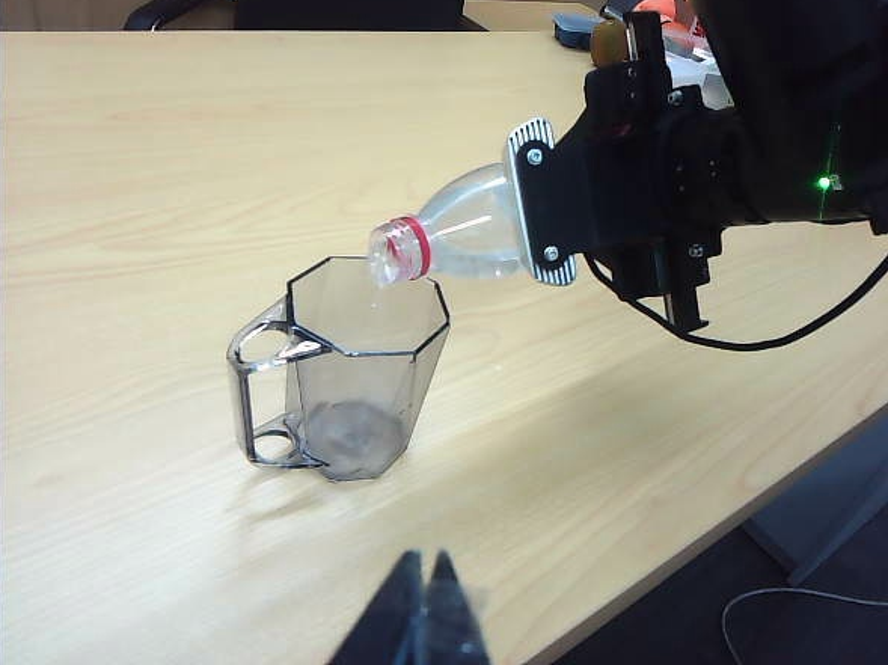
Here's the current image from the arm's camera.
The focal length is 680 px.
* **L/R offset to the grey-tinted mug at (x=361, y=371):** 5.4 cm to the left.
* **distance camera to the grey-tinted mug at (x=361, y=371):** 31.9 cm.
